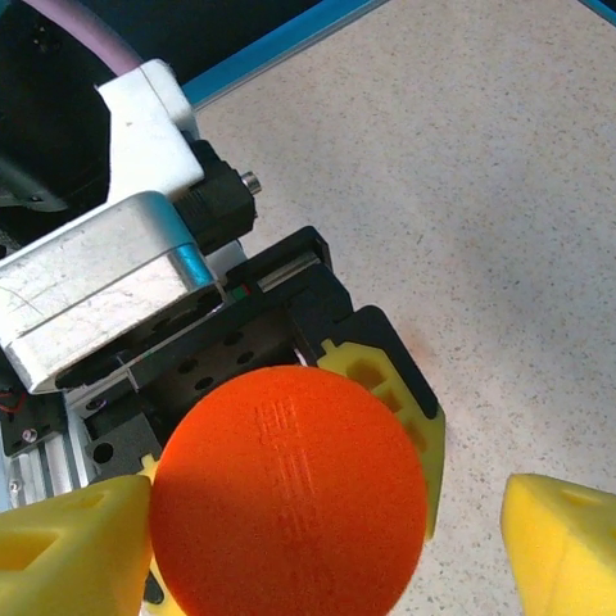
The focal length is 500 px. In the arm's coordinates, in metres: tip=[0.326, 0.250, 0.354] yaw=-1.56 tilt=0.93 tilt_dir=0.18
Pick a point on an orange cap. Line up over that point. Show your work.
Orange cap: at (289, 496)
Going straight down, the gripper lands at: (328, 499)
Gap right in the picture ~ -0.005 m
Gap up in the picture ~ 0.000 m
Picture right, in the arm's axes = (cos(yaw), sin(yaw)) = (cos(-1.56), sin(-1.56)) = (0.011, -1.000)
Picture up, in the arm's axes = (-sin(yaw), cos(yaw)) = (1.000, 0.011)
Move = gap right * picture right + gap up * picture up = -0.005 * (0.011, -1.000) + 0.000 * (1.000, 0.011) = (0.000, 0.005) m
Target = tip + move = (0.326, 0.250) + (0.000, 0.005) = (0.326, 0.255) m
Distance to move = sqrt(0.000**2 + 0.005**2) = 0.005 m
Lined up before moving (within 0.02 m)? 0.005 < 0.02, so yes
